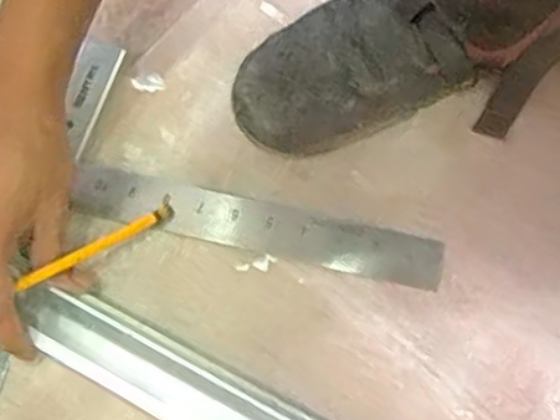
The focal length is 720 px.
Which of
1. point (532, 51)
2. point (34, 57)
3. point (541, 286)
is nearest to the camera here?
point (34, 57)

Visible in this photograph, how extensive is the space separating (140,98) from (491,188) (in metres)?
0.276

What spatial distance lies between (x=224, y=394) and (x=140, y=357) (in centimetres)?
6.1

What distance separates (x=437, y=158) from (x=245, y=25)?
19.6 cm

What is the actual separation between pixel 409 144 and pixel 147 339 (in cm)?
23.3

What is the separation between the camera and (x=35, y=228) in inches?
17.81

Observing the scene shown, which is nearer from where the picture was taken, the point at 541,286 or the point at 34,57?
the point at 34,57

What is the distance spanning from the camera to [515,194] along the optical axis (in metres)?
0.509

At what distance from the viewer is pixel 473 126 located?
534 millimetres

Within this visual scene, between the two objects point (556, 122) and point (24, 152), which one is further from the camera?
point (556, 122)

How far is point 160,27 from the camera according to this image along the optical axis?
59.5cm

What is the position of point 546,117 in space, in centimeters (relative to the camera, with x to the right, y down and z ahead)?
(20.2, -7.0, 52.9)

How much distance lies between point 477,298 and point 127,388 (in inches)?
9.33

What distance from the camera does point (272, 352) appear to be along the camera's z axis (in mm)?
469

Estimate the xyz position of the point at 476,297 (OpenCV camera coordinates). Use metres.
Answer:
(0.133, 0.059, 0.479)

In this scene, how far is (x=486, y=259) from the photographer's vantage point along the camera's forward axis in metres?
0.491

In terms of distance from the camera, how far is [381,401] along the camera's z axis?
1.487 feet

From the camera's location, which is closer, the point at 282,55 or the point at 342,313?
the point at 342,313

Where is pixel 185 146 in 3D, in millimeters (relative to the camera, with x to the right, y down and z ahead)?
(-70, -48, 542)

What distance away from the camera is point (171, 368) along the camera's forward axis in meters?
0.468

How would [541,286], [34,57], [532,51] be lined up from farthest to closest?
[532,51] > [541,286] > [34,57]

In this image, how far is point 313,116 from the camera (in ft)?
1.645

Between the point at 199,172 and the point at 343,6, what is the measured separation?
163 millimetres
